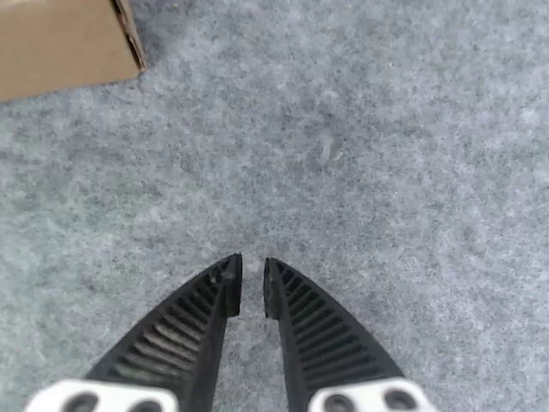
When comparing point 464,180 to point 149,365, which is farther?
point 464,180

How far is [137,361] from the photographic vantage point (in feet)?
0.280

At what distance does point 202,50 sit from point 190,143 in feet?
0.164

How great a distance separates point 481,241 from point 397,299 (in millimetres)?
57

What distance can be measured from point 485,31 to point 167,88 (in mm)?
183

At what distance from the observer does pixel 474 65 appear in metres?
0.222

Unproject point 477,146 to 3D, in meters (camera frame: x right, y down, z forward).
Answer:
(0.110, -0.034, 0.218)

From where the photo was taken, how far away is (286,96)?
0.207 meters

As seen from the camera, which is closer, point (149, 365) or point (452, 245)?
point (149, 365)

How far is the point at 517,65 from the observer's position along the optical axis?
225mm

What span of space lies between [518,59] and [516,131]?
0.043 metres

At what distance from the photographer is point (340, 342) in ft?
0.310

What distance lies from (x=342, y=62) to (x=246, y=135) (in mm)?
67

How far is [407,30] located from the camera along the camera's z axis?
0.219 metres

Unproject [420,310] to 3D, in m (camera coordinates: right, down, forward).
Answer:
(0.075, 0.055, 0.208)

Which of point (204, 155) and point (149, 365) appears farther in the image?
point (204, 155)

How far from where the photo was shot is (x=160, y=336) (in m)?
0.095

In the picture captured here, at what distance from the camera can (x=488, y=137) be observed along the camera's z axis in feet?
0.720

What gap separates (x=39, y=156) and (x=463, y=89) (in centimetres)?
22.7

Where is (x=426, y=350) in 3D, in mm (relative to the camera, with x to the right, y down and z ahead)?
(77, 77, 207)

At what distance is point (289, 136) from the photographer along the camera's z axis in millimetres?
206
